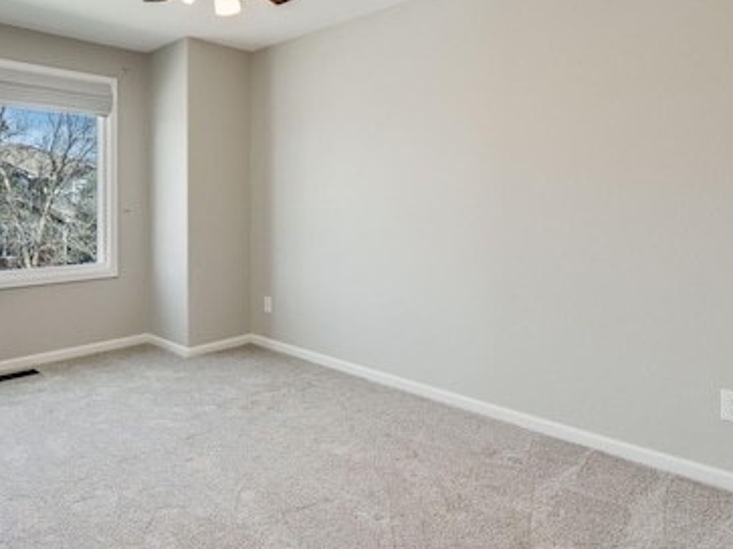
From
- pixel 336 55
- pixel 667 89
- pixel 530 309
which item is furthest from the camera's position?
pixel 336 55

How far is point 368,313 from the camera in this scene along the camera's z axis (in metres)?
3.90

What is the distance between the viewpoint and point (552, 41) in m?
2.97

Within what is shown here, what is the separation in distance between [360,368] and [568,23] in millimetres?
2388

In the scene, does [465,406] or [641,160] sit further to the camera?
[465,406]

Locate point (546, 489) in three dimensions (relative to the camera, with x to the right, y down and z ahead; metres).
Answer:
(0.71, 0.87, 2.60)

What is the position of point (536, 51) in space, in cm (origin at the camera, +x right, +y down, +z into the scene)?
(85, -116, 302)

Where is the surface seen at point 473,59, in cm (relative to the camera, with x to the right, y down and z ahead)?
(58, -122, 324)

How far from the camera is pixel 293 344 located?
4368mm

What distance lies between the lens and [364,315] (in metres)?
3.92

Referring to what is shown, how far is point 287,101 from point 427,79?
1.22 m

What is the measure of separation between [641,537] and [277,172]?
123 inches

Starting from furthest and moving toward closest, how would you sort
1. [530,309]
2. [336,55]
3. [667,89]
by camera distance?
[336,55] > [530,309] > [667,89]

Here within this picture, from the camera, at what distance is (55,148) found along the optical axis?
3.91 meters

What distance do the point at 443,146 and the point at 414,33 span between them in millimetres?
726

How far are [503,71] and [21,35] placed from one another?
10.5 feet

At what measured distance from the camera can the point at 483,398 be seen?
341 cm

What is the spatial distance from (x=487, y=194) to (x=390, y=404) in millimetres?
1331

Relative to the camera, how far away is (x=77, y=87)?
12.6 ft

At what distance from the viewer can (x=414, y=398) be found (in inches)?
142

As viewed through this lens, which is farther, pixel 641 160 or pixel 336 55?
pixel 336 55

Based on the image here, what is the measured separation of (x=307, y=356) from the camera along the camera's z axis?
4256 mm

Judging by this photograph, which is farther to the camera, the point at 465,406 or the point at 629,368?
the point at 465,406
